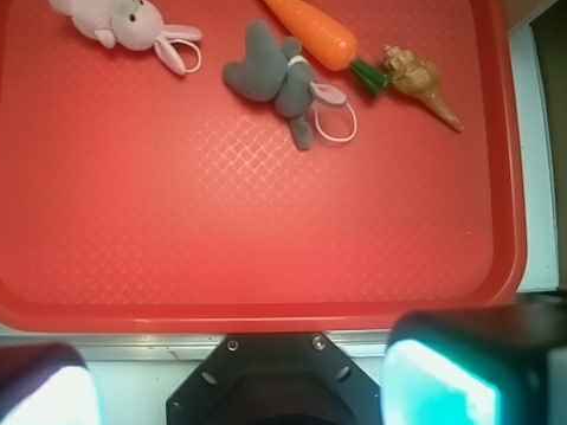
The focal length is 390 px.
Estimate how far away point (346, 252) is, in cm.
28.3
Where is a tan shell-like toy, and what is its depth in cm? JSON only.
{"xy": [421, 83], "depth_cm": 27.0}
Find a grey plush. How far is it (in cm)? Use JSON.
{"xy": [272, 71], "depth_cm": 25.1}
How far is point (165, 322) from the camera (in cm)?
26.7
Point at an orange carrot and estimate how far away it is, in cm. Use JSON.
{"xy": [308, 24], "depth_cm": 27.0}
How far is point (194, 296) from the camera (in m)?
0.278
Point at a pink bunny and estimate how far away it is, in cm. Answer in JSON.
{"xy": [117, 17], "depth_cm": 25.6}
